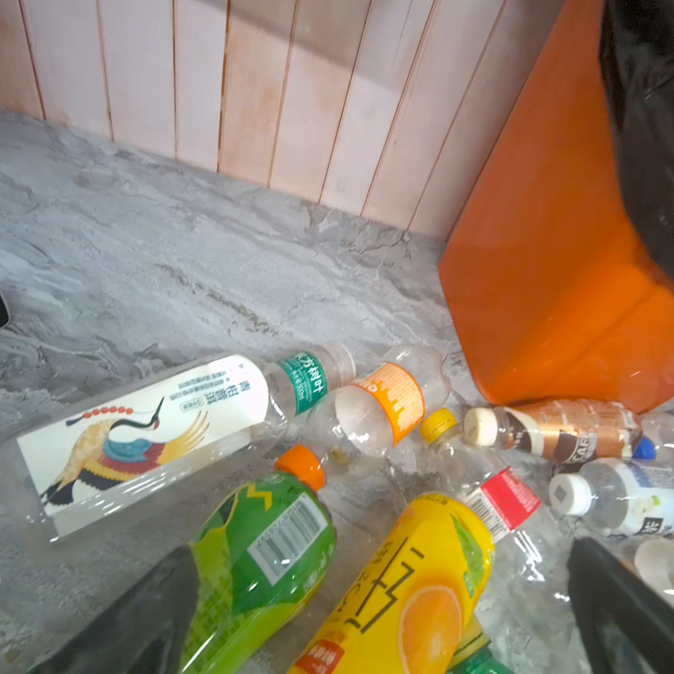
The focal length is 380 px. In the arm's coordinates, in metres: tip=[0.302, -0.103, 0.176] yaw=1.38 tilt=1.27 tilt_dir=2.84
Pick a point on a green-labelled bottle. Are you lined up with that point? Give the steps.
Green-labelled bottle: at (256, 555)
Going straight down, the gripper lands at: (273, 669)
Error right in the picture ≈ -0.024 m
Error up in the picture ≈ 0.031 m
Picture right, in the arm's axes = (cos(yaw), sin(yaw)) = (cos(1.38), sin(1.38)) = (0.190, 0.982)
Picture up, in the arm's axes = (-sin(yaw), cos(yaw)) = (-0.982, 0.190)
Move = error right × picture right + error up × picture up = -0.024 × (0.190, 0.982) + 0.031 × (-0.982, 0.190) = (-0.035, -0.018) m
New position = tip + move = (0.302, -0.103) + (-0.035, -0.018) = (0.267, -0.121) m
Length of the move = √((-0.035)² + (-0.018)²) = 0.039 m
Lined up (within 0.02 m)? 0.039 ≥ 0.02, so no
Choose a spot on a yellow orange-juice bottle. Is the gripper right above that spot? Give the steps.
Yellow orange-juice bottle: at (415, 583)
Going straight down, the gripper lands at: (273, 669)
Error right in the picture ≈ 0.060 m
Error up in the picture ≈ 0.029 m
Picture right, in the arm's axes = (cos(yaw), sin(yaw)) = (cos(1.38), sin(1.38)) = (0.190, 0.982)
Picture up, in the arm's axes = (-sin(yaw), cos(yaw)) = (-0.982, 0.190)
Move = error right × picture right + error up × picture up = 0.060 × (0.190, 0.982) + 0.029 × (-0.982, 0.190) = (-0.017, 0.064) m
New position = tip + move = (0.302, -0.103) + (-0.017, 0.064) = (0.285, -0.039) m
Length of the move = √((-0.017)² + 0.064²) = 0.066 m
Lined up (within 0.02 m)? 0.066 ≥ 0.02, so no
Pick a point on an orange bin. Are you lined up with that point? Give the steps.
Orange bin: at (554, 263)
Going straight down, the gripper lands at: (273, 669)
Error right in the picture ≈ 0.163 m
Error up in the picture ≈ 0.237 m
Picture right, in the arm's axes = (cos(yaw), sin(yaw)) = (cos(1.38), sin(1.38)) = (0.190, 0.982)
Picture up, in the arm's axes = (-sin(yaw), cos(yaw)) = (-0.982, 0.190)
Move = error right × picture right + error up × picture up = 0.163 × (0.190, 0.982) + 0.237 × (-0.982, 0.190) = (-0.202, 0.205) m
New position = tip + move = (0.302, -0.103) + (-0.202, 0.205) = (0.100, 0.102) m
Length of the move = √((-0.202)² + 0.205²) = 0.288 m
Lined up (within 0.02 m)? 0.288 ≥ 0.02, so no
